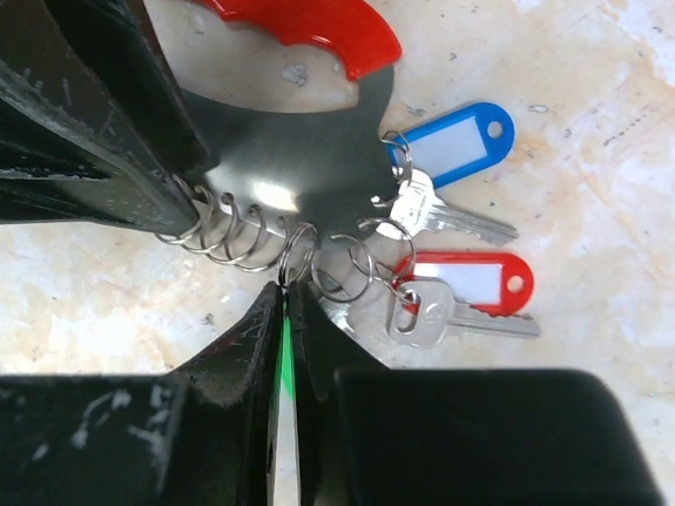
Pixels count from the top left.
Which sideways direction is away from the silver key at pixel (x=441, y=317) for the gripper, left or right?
Left.
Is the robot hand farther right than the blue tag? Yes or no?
No.
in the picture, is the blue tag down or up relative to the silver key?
Up.
